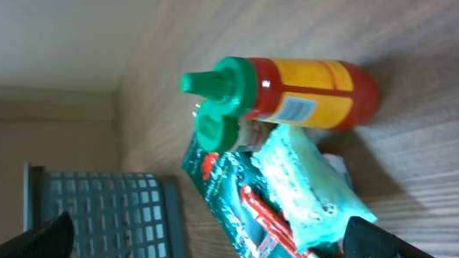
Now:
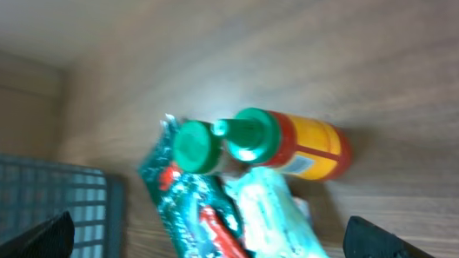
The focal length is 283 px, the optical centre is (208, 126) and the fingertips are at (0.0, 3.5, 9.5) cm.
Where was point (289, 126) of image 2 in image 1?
[268, 66]
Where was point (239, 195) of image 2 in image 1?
[262, 163]
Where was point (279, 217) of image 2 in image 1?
[303, 175]
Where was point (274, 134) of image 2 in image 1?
[247, 77]
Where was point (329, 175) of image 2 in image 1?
[349, 117]
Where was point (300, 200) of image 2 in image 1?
[331, 156]
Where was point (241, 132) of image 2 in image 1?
[207, 83]
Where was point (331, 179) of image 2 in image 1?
[359, 123]
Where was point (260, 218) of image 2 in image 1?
[285, 181]
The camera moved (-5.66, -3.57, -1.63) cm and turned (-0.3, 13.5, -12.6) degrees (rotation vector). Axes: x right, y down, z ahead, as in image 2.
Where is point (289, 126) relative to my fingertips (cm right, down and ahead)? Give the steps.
In image 1: (268, 66)
Lens distortion: small
Without the rotation = (268, 66) rotated by (0.3, -13.5, 12.6) degrees = (212, 73)
Parallax in x = 212 - 289 = -77 px
Pixels from centre = 212 - 208 = 4 px
Depth = (focal length * move right - pixels from centre * move ahead) / parallax = (283 * (-5.66) - 4 * (-1.63)) / (-77) = (-1601.78 - (-6.52)) / (-77) = -1595.26 / (-77) = 20.7 cm
Right of the camera = (x - centre x) * depth / focal length = (289 - 208) * 20.7 / 283 = 5.9 cm
Down from the camera = (y - centre y) * depth / focal length = (126 - 126) * 20.7 / 283 = 0.0 cm
From the fingertips = (right, down, depth) - fingertips = (5.9, 0.0, 20.7) - (0.0, 3.5, 9.5) = (5.9, -3.5, 11.2) cm
Between the fingers? no
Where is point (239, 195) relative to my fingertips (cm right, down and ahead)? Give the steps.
In image 1: (262, 163)
Lens distortion: small
Without the rotation = (262, 163) rotated by (0.3, -13.5, 12.6) degrees = (186, 164)
Parallax in x = 186 - 239 = -53 px
Pixels from centre = 186 - 208 = -22 px
Depth = (focal length * move right - pixels from centre * move ahead) / parallax = (283 * (-5.66) - (-22) * (-1.63)) / (-53) = (-1601.78 - 35.86) / (-53) = -1637.64 / (-53) = 30.9 cm
Right of the camera = (x - centre x) * depth / focal length = (239 - 208) * 30.9 / 283 = 3.4 cm
Down from the camera = (y - centre y) * depth / focal length = (195 - 126) * 30.9 / 283 = 7.5 cm
From the fingertips = (right, down, depth) - fingertips = (3.4, 7.5, 30.9) - (0.0, 3.5, 9.5) = (3.4, 4.0, 21.4) cm
Between the fingers? no
